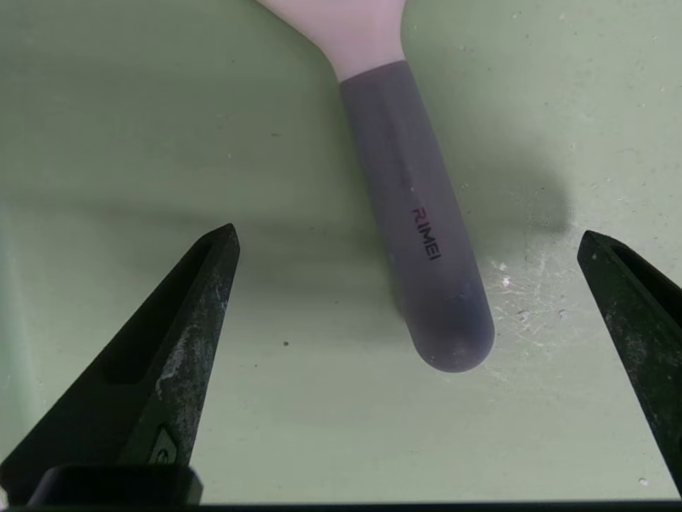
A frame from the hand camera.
- How do point (425, 432) and the brush seen at (416, 214) compare, which is closer to the camera?
- I'd say the brush seen at (416, 214).
- How do point (489, 105) and point (518, 377) compare, which is closer to the camera?
- I'd say point (489, 105).
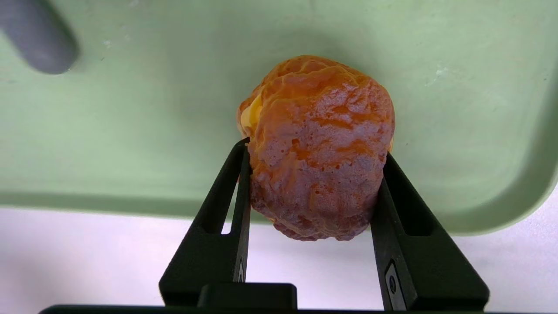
- How do the bun seen at (316, 144) and point (484, 290) compare, which is closer to the camera?
- I'd say point (484, 290).
- How do point (149, 207) and point (35, 230) compare, which is closer to the camera?
- I'd say point (149, 207).
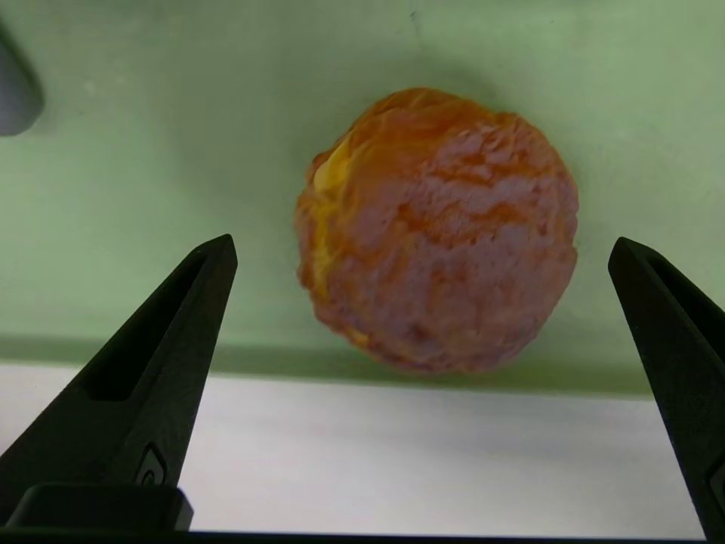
- How do point (526, 311) and point (255, 181) compare, which is closer to the camera?
- I'd say point (526, 311).
- How do the bun seen at (439, 227) and point (257, 329) compare, which is closer to the camera?
- I'd say the bun seen at (439, 227).
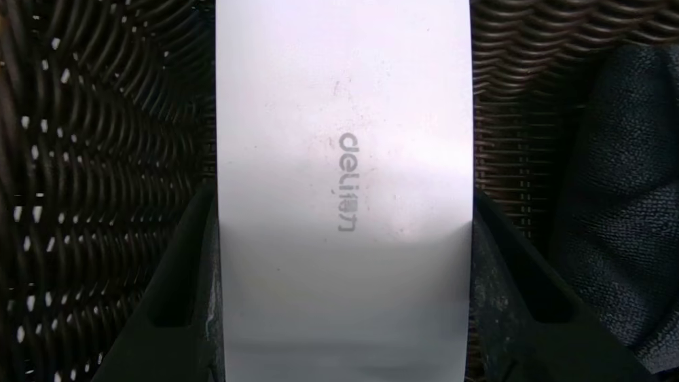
- How do the white tape dispenser seen at (341, 199) and the dark grey cloth seen at (654, 199) compare, which is closer to the camera?
- I'd say the white tape dispenser.
- How do point (11, 168) and point (141, 25) compare, which is closer to the camera?
- I'd say point (11, 168).
